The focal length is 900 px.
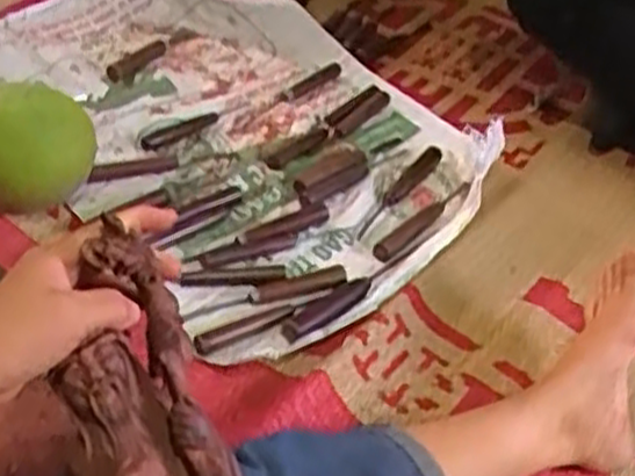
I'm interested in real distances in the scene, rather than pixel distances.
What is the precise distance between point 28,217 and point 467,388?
1.571 feet

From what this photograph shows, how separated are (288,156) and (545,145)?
33.5cm

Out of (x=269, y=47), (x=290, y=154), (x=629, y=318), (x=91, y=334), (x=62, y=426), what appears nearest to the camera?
(x=91, y=334)

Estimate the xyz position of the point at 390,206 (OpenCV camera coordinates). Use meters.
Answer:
(0.083, -0.036, 1.017)

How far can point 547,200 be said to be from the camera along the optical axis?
1049mm

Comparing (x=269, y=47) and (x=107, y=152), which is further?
(x=269, y=47)

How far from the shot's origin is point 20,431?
0.751m

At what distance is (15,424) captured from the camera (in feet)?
2.469

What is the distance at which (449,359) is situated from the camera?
2.862 feet

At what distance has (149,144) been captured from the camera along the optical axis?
3.391ft

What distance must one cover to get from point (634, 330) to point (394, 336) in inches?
8.70

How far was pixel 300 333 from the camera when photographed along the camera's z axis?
0.858 m

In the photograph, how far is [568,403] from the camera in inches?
31.04

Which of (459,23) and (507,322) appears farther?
(459,23)

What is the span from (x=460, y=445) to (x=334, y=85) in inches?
22.53

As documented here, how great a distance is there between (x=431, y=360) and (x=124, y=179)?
38.3 centimetres

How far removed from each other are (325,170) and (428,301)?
0.679ft

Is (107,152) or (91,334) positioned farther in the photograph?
(107,152)

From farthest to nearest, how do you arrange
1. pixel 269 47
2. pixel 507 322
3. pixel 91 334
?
1. pixel 269 47
2. pixel 507 322
3. pixel 91 334

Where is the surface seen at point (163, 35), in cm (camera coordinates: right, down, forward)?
(-20.5, -26.9, 118.4)

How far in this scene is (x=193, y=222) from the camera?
3.050 feet

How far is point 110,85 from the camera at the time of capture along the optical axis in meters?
1.099

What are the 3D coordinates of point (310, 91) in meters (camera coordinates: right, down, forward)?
(-0.009, -0.196, 1.193)
